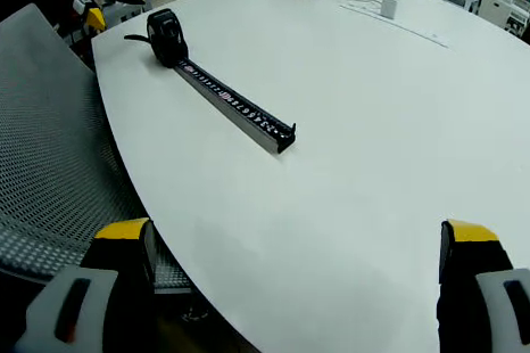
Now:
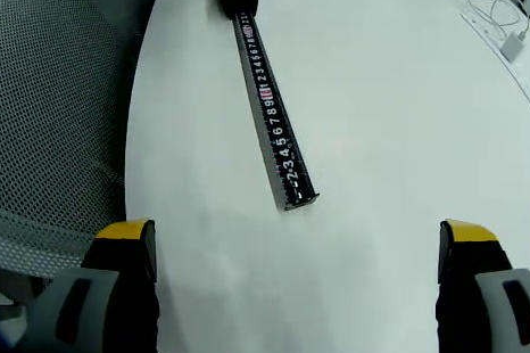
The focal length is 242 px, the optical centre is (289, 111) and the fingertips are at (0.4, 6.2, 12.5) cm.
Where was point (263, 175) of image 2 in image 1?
[247, 142]
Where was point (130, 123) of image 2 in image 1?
[123, 156]
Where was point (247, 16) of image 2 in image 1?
[183, 60]
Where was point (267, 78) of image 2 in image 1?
[221, 87]
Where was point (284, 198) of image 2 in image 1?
[274, 144]
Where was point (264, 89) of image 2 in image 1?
[222, 93]
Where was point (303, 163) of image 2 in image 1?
[275, 119]
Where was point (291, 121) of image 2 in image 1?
[254, 102]
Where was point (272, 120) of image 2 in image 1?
[238, 106]
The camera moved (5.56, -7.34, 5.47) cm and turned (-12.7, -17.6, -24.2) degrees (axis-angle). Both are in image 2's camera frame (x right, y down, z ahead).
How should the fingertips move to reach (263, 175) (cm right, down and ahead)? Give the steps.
Same point in image 1: (247, 142)
Lens distortion: small
Without the rotation = (247, 142) rotated by (12.7, 17.6, 24.2) degrees = (322, 85)
Disparity in y = 85 - 175 = -90 px
Pixels from centre = 85 - 111 = -26 px
Depth = (focal length · move down - pixels from centre · move ahead) / disparity = (242 · (-7.34) - (-26) · 5.47) / (-90) = (-1776.28 - (-142.22)) / (-90) = -1634.06 / (-90) = 18.2 cm
Right of the camera ≈ -2.0 cm
Down from the camera ≈ 5.0 cm
Offset = (right, down, depth) - fingertips = (-2.0, 5.0, 18.2) - (0.4, 6.2, 12.5) = (-2.4, -1.2, 5.7) cm
Between the fingers? no
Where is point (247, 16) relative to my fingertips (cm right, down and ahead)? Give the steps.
Same point in image 1: (183, 60)
Lens distortion: too large to triangulate
Estimated depth ≈ 28.2 cm
Right of the camera ≈ -5.2 cm
Down from the camera ≈ -11.8 cm
Offset = (right, down, depth) - fingertips = (-5.2, -11.8, 28.2) - (0.4, 6.2, 12.5) = (-5.6, -18.0, 15.7) cm
Between the fingers? no
